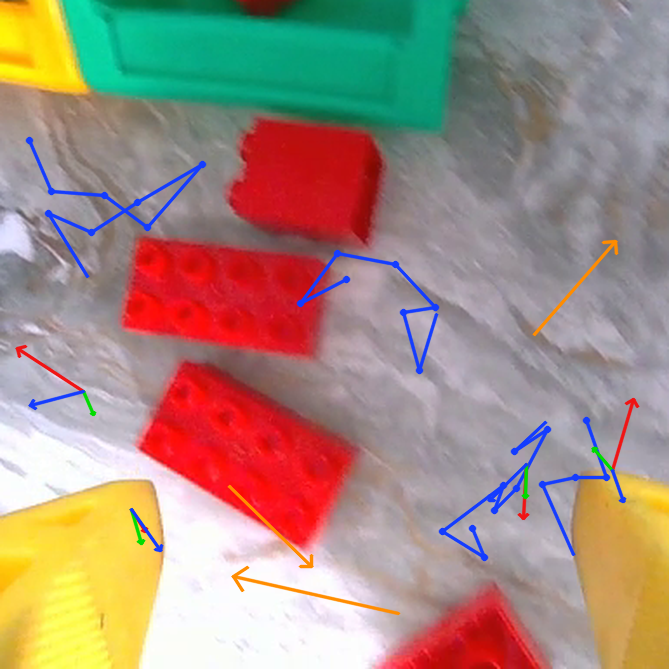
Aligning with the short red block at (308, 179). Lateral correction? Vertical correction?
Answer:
1.6 cm left and 0.4 cm up, roughly.
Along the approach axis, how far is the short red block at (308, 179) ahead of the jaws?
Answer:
It's 12.8 cm.
